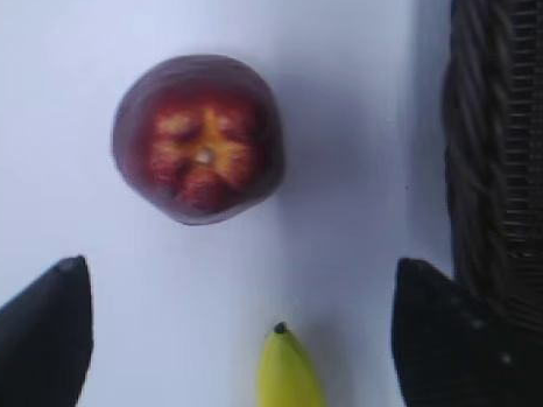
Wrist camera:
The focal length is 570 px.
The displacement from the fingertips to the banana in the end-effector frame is 2.4 centimetres to the right, 11.3 centimetres down and 9.5 centimetres forward.
